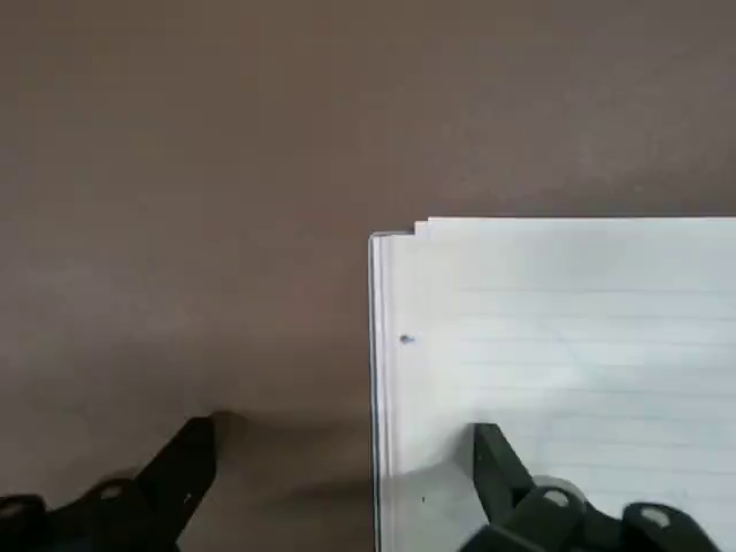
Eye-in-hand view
1. Vertical misalignment, gripper frame, to the notebook near (581,334): how much and which way?
Move 3.6 cm up.
2. Does the notebook near (581,334) lie left or right of the jaws?
It's right for the notebook near (581,334).
3. In this picture, how far from the camera is the notebook near (581,334)?
Looks like 14.2 cm.
